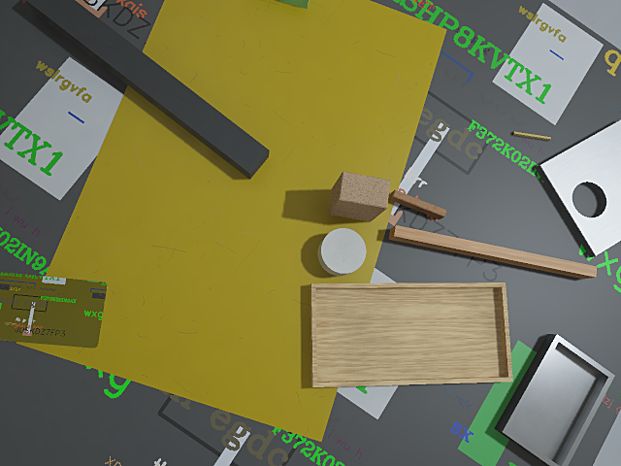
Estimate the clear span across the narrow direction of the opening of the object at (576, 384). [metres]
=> about 0.05 m
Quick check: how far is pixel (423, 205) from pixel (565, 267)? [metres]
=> about 0.14 m
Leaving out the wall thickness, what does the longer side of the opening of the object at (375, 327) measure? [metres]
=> about 0.17 m
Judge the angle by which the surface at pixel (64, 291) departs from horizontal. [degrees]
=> about 0 degrees
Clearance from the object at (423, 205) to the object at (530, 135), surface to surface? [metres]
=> about 0.11 m
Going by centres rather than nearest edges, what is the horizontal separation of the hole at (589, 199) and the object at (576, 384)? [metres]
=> about 0.19 m
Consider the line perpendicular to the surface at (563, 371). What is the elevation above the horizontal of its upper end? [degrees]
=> about 90 degrees
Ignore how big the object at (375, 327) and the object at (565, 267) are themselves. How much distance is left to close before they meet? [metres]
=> about 0.02 m
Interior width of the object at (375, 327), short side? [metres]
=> about 0.08 m
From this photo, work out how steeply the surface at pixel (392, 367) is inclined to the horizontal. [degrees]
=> about 0 degrees
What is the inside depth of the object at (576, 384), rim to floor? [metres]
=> about 0.01 m
